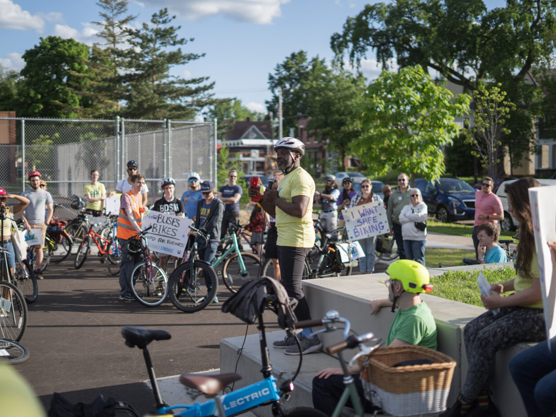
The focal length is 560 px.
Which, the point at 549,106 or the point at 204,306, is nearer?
the point at 204,306

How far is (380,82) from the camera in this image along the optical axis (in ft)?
71.0

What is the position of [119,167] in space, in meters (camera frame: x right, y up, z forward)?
(-4.42, 1.15, 15.58)

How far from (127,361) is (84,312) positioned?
2505mm

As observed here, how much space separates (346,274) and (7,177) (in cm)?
1726

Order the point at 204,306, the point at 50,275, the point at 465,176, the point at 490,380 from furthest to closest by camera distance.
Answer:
1. the point at 465,176
2. the point at 50,275
3. the point at 204,306
4. the point at 490,380

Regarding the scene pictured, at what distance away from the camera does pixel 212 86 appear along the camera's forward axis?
44.4m

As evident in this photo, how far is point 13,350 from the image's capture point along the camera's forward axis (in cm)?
608

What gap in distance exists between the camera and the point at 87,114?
46.0 metres

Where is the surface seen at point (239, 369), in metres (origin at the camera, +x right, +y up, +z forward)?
(-0.35, -1.48, 5.14)

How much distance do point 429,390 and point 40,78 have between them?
60.0 m

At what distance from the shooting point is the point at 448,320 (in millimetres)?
4049

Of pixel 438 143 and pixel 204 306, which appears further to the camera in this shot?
pixel 438 143

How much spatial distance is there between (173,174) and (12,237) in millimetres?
9225

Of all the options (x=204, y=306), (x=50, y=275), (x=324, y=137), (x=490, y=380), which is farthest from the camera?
(x=324, y=137)

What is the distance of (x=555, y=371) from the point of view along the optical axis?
2.94 metres

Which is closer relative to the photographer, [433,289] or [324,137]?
[433,289]

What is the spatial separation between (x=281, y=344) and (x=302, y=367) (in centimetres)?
54

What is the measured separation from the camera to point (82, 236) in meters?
13.3

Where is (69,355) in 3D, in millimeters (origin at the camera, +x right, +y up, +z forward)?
(-2315, -1632, 6210)

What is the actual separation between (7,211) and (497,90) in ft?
80.9

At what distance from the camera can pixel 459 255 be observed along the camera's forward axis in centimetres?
1371

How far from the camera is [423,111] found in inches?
827
